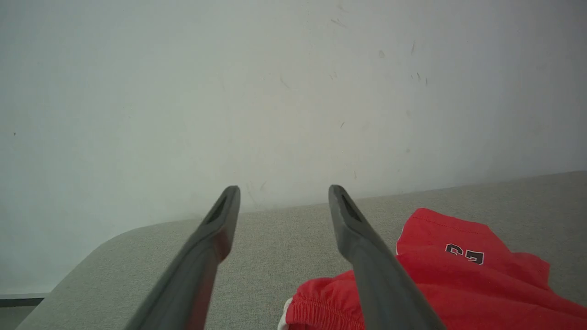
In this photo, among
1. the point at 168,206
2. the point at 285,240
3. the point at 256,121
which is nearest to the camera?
the point at 285,240

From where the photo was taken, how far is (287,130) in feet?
1.683

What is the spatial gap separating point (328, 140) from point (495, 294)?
1.265ft

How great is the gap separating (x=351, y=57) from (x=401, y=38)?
0.105m

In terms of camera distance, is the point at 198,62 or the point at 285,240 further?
the point at 198,62

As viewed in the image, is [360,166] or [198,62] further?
[360,166]

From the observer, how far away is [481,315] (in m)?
0.172

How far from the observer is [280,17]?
1.390ft

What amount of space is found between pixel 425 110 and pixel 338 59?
231 mm

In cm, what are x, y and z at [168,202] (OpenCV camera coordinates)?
(-32.1, 11.2, 57.7)

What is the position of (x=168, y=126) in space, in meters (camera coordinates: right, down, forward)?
(-0.280, -0.073, 0.500)

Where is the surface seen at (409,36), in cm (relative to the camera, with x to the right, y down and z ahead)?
(23.2, -24.4, 44.0)

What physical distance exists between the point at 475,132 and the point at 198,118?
649 millimetres

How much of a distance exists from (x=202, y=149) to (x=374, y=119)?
0.402 m

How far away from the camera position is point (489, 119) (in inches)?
20.29

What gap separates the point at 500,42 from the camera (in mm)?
446

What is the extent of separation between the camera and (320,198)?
1.928 ft

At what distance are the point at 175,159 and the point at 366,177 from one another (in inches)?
18.47

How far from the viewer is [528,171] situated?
1.907ft

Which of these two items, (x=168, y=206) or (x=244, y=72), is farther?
(x=168, y=206)

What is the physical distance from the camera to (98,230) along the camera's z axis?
1.967 feet

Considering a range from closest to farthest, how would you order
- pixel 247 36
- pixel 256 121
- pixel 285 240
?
pixel 285 240 → pixel 247 36 → pixel 256 121

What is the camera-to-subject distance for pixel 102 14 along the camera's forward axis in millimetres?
411
